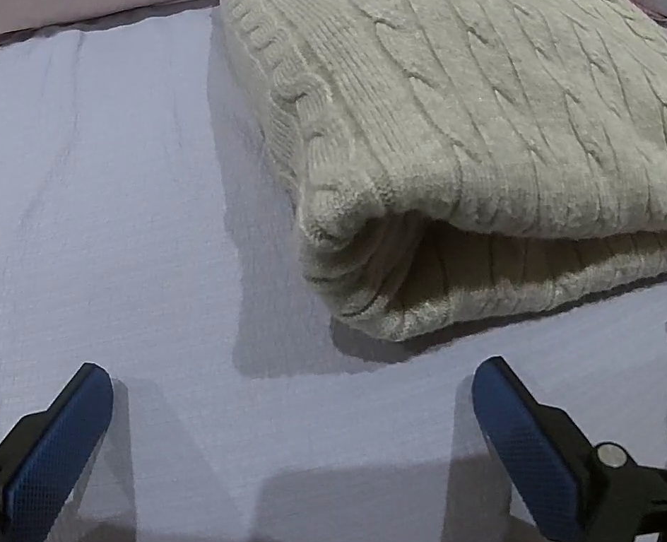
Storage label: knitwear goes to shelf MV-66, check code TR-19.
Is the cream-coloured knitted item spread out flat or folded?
The cream-coloured knitted item is folded.
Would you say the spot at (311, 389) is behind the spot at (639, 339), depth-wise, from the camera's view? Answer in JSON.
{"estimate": false}
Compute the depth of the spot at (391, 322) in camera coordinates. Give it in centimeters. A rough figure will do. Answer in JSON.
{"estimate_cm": 12}
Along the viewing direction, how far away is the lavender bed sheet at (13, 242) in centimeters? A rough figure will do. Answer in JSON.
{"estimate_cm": 13}
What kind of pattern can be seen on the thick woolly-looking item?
It has a cable-knit pattern of twisted, raised lines.
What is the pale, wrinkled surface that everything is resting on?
A bed sheet or similar cloth
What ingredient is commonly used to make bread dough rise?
Yeast
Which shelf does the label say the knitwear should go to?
The label says the knitwear should go to shelf MV-66.
